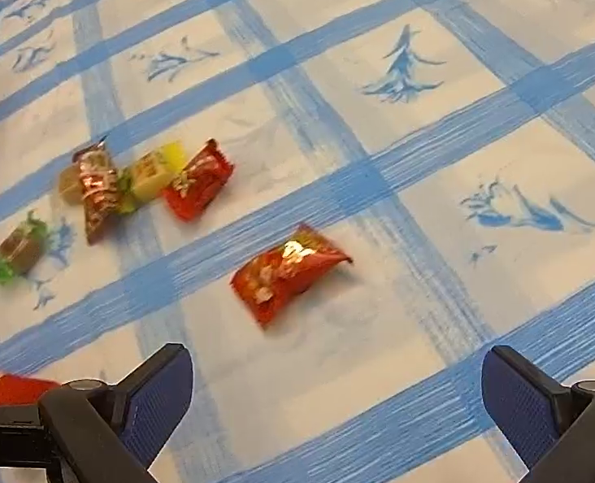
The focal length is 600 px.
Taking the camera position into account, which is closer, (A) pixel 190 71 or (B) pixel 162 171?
(B) pixel 162 171

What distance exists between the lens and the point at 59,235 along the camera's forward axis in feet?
1.071

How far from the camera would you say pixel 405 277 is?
25.1 centimetres

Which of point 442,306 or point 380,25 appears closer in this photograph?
point 442,306

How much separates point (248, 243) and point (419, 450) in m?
0.127

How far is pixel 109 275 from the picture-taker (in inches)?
11.73

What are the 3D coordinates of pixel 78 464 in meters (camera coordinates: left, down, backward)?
(0.029, 0.029, -0.073)

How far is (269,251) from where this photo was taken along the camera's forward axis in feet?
0.850

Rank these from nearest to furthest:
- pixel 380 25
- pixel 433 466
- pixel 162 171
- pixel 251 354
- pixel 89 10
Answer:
pixel 433 466
pixel 251 354
pixel 162 171
pixel 380 25
pixel 89 10

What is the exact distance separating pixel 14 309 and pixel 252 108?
17.5 centimetres

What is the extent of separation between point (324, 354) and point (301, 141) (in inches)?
4.87

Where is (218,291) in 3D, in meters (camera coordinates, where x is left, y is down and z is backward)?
(0.036, 0.023, -0.273)

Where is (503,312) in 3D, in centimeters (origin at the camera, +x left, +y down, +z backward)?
(-8.0, 2.9, -22.8)

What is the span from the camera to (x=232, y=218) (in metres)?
0.297

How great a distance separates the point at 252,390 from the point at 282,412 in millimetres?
17

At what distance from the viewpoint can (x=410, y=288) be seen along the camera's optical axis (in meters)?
0.247

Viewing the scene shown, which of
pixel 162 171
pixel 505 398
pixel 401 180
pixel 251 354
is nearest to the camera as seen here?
pixel 505 398

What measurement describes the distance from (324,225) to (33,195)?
194mm

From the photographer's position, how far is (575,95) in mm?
283

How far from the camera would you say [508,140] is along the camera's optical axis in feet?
0.912

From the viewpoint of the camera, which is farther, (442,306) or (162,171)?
(162,171)

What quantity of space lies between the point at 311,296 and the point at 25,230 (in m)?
0.171

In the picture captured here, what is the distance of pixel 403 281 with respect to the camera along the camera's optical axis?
0.822ft
